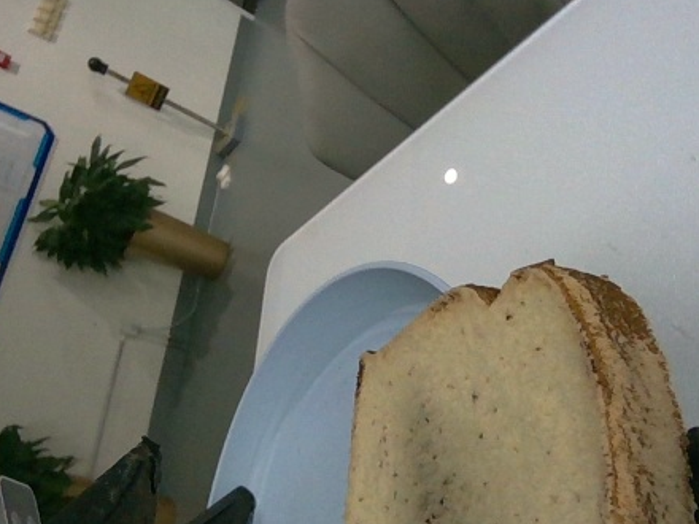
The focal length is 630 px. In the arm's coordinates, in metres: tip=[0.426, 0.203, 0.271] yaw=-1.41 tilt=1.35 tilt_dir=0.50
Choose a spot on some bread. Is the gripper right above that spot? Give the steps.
Bread: pixel (512, 491)
Spot straight below the gripper: (507, 485)
Offset right in the image ≈ 0.001 m
Offset up in the image ≈ -0.001 m
Image right, in the arm's axes = (cos(yaw), sin(yaw)) = (cos(-1.41), sin(-1.41)) = (0.160, -0.987)
Image up, in the arm's axes = (-sin(yaw), cos(yaw)) = (0.987, 0.160)
Move = offset right * image right + offset up * image up = 0.001 * (0.160, -0.987) + (-0.001) * (0.987, 0.160) = (-0.001, -0.001) m
New position = tip + move = (0.426, 0.203) + (-0.001, -0.001) = (0.425, 0.202) m
Distance to move = sqrt((-0.001)^2 + (-0.001)^2) = 0.001 m
Lined up (within 0.02 m)? 0.001 < 0.02, so yes
